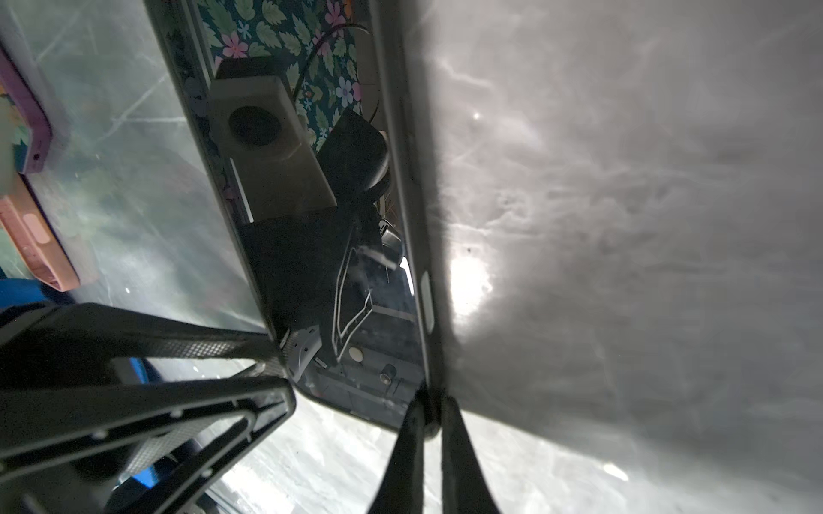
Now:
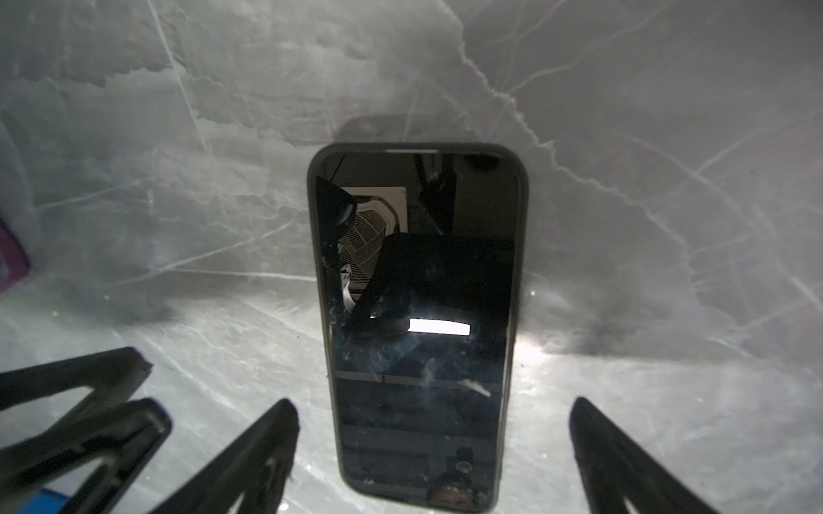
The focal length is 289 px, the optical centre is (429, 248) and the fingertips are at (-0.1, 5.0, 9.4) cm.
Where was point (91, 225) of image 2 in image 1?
[67, 76]
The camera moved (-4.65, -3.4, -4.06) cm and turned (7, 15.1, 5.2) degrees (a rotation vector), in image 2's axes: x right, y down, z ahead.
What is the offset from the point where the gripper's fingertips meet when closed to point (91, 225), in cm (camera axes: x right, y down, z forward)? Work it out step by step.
Same point in image 1: (67, 76)
Lens distortion: small
With the camera's turn undone = (67, 76) rotated by (-7, -15.1, -5.2) degrees = (-207, 96)
Disparity in x = -207 - 91 = -298 px
Pixels from centre = -207 - 429 = -636 px
Depth = (focal length × move right - pixels from centre × move ahead) / disparity = (289 × (-4.65) - (-636) × (-4.06)) / (-298) = (-1343.85 - 2582.16) / (-298) = -3926.01 / (-298) = 13.2 cm
Right of the camera = (x - centre x) × depth / focal length = (91 - 429) × 13.2 / 289 = -15.4 cm
Down from the camera = (y - centre y) × depth / focal length = (225 - 248) × 13.2 / 289 = -1.1 cm
Offset = (right, down, depth) - fingertips = (-15.4, -1.1, 13.2) - (-0.1, 5.0, 9.4) = (-15.3, -6.1, 3.8) cm
Would the fingertips close on that exact spot? no
